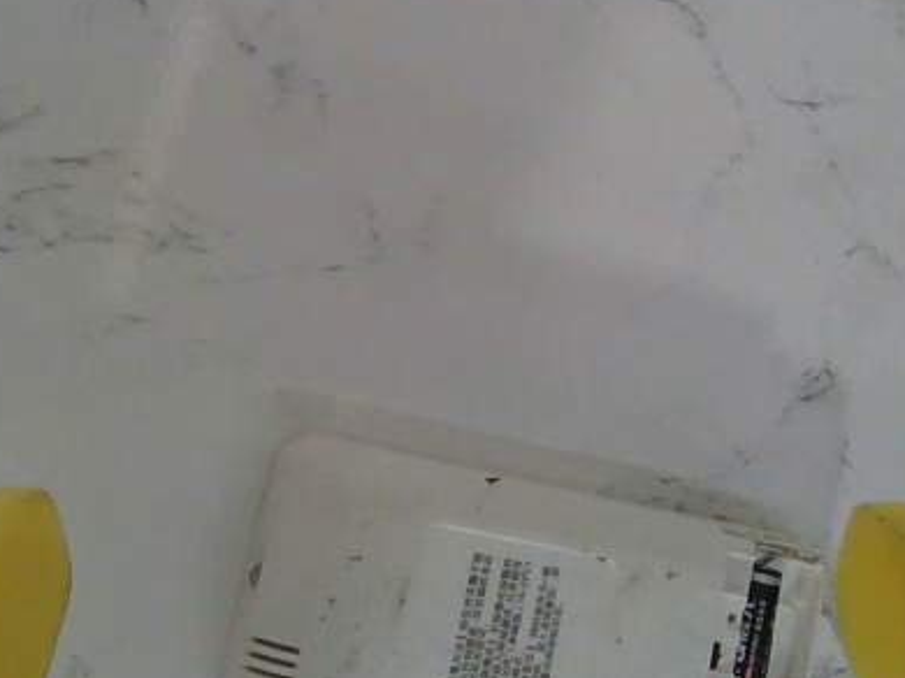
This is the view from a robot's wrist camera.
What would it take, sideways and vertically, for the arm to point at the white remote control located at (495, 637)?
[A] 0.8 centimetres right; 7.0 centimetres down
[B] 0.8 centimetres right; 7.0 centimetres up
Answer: A
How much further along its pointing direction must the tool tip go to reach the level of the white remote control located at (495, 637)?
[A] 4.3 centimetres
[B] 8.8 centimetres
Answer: A
